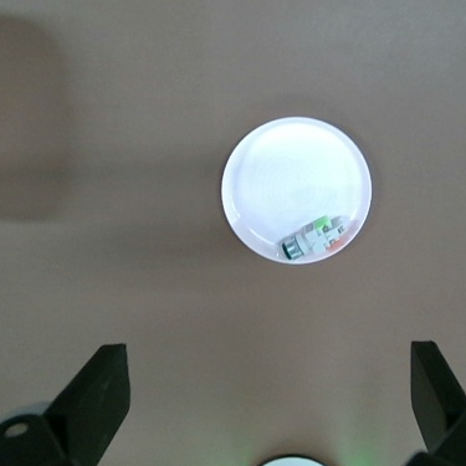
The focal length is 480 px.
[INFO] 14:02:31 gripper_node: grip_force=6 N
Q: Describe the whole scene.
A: A round white plate sits on a plain brownish-grey surface, with a small, mostly white object with green and teal parts lying near its lower edge. Two black gripper fingers show at the lower corners, and part of another white, rounded item is visible at the bottom edge.
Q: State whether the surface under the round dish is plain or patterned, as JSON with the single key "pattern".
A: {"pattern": "plain"}
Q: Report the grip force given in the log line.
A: 6 N
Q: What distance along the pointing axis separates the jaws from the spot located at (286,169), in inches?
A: approximately 17.5 inches
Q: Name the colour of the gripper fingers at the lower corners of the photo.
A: Black
